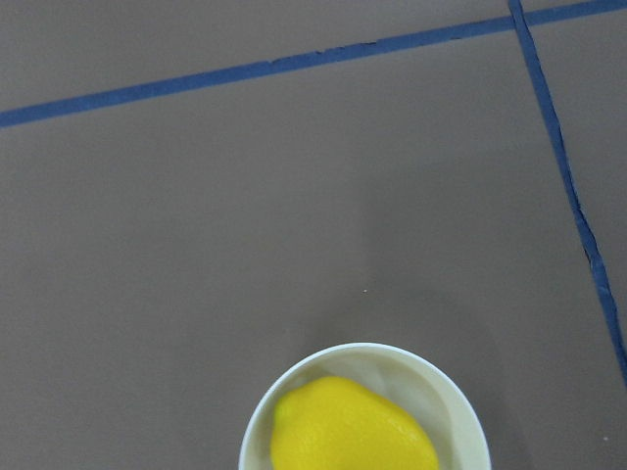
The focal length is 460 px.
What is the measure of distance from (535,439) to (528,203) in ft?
0.473

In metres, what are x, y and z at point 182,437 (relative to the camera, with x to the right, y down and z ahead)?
(-0.076, 0.116, 0.265)

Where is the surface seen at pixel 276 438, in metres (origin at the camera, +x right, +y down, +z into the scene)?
(-0.020, 0.106, 0.241)

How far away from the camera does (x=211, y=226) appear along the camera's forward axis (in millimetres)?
282

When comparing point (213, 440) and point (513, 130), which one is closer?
point (213, 440)

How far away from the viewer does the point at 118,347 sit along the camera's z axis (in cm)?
27.0

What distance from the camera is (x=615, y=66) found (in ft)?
1.010

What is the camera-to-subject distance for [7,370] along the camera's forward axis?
26.6 centimetres

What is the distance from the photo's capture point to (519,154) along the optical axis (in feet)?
0.973

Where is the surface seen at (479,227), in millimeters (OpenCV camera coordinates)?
(105, -6, 289)

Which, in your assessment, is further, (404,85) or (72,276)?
(404,85)

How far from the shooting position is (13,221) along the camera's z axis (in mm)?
278

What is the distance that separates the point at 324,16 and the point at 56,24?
6.91 inches

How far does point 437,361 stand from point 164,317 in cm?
16.7

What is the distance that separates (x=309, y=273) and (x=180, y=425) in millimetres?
116

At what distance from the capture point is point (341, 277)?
0.281 m

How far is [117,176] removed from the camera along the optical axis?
28.4cm

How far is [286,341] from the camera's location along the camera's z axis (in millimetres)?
274

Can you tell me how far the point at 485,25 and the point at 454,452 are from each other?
0.896 ft

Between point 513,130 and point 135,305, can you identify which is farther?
point 513,130

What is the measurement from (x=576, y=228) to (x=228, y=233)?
221 millimetres
